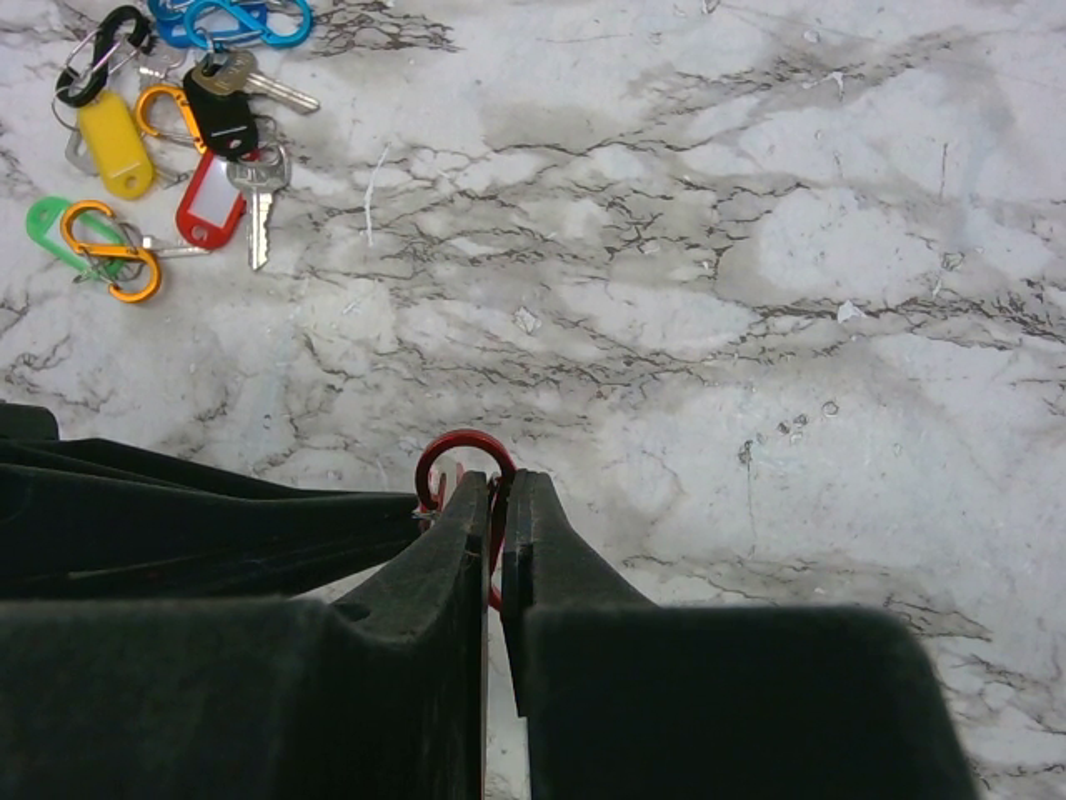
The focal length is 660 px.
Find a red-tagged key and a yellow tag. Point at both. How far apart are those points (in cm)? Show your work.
Red-tagged key: pixel (212, 204), depth ≈ 27.1 cm
Yellow tag: pixel (105, 120), depth ≈ 27.6 cm
Difference in the image plane ≈ 6.2 cm
Depth difference = 27.6 − 27.1 = 0.5 cm
Distance = √(difference in the image plane² + depth difference²) = √(6.2² + 0.5²) = 6.2 cm
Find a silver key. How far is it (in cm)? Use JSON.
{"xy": [264, 175], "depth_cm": 27.1}
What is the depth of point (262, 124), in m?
0.274
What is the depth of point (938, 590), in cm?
24.2
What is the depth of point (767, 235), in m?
0.252
